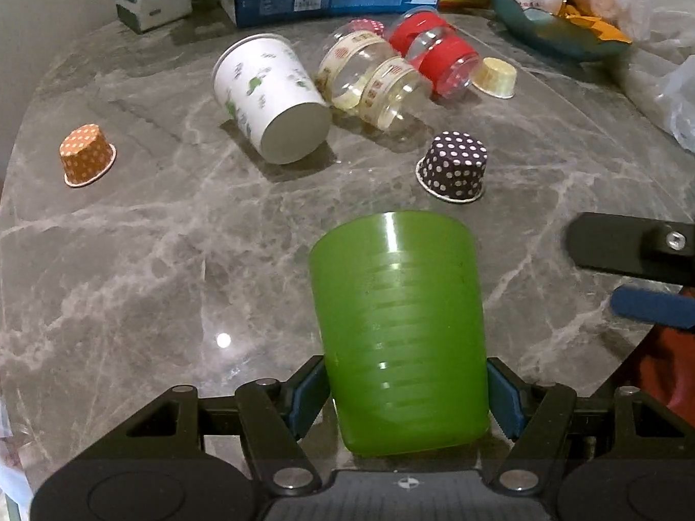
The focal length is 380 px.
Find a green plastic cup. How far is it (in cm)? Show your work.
Pixel: (394, 280)
Edges: (386, 213), (416, 451)
Apparent size = sqrt((416 - 386)^2 + (451 - 213)^2) = 240 px
Actual size: about 8.0 cm
Distance from the camera = focal length * actual size / apparent size = 380 * 8.0 / 240 = 12.7 cm
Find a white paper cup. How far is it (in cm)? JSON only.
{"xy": [261, 82], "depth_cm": 20.1}
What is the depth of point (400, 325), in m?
0.12
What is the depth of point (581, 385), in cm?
19.3
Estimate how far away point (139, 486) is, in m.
0.05
